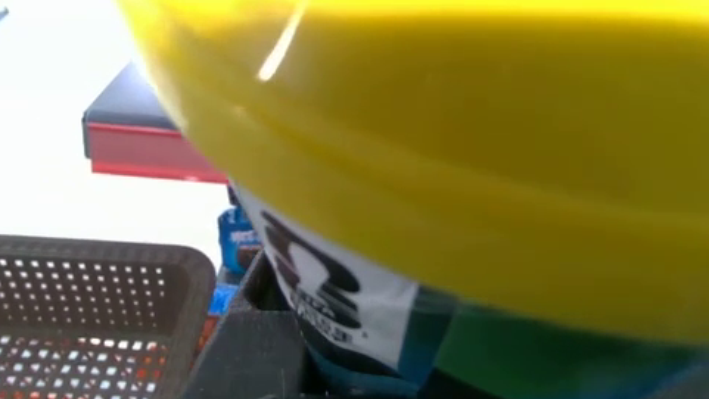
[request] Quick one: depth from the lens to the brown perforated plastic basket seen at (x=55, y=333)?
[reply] approx. 40.7cm
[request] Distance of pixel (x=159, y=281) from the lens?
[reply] approx. 38.4cm
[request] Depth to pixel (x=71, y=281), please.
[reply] approx. 38.5cm
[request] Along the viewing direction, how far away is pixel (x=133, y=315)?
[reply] approx. 39.8cm
